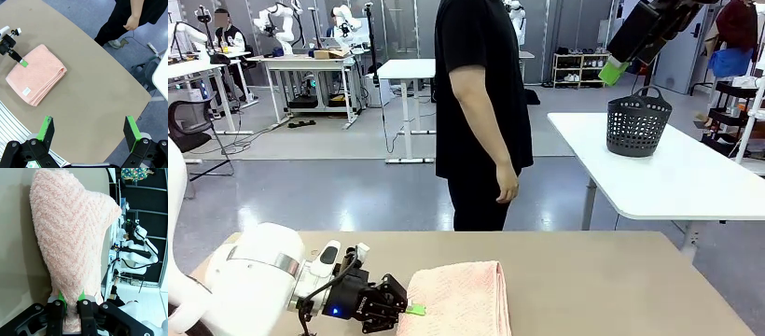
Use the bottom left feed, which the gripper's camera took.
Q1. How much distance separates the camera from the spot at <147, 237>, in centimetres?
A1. 427.7 centimetres

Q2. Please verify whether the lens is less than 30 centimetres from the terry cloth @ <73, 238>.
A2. yep

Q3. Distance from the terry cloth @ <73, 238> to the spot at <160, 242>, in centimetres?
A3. 495.3 centimetres

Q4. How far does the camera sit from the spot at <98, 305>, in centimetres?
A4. 10.8 centimetres

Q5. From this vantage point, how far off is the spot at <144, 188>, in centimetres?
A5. 380.8 centimetres

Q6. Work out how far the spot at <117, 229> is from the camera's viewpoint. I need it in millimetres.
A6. 2399 millimetres

